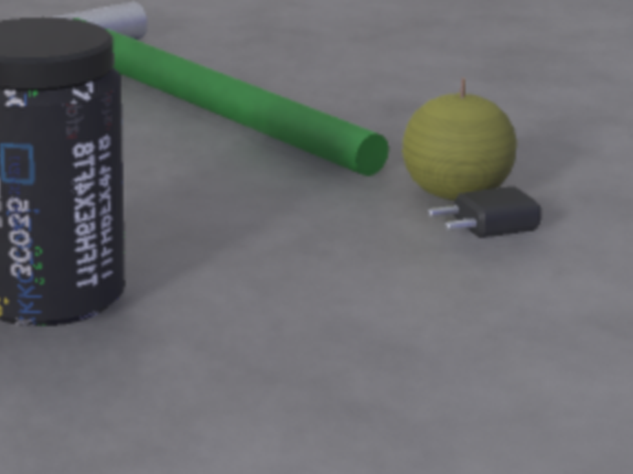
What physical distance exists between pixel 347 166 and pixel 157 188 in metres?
0.11

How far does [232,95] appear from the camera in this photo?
3.341 ft

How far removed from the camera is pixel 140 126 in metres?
1.02

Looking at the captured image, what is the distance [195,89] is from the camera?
104.3 cm

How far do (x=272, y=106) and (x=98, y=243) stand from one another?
259 mm

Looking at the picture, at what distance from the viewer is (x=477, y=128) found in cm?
89.2

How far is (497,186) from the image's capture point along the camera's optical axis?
0.91m

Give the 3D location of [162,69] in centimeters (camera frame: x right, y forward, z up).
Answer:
(-9.7, 106.8, 10.5)

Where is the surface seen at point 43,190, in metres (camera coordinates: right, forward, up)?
(-0.118, 0.734, 0.020)

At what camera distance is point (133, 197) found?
3.009 ft

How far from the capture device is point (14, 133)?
724 mm

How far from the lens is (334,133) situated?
0.95 metres
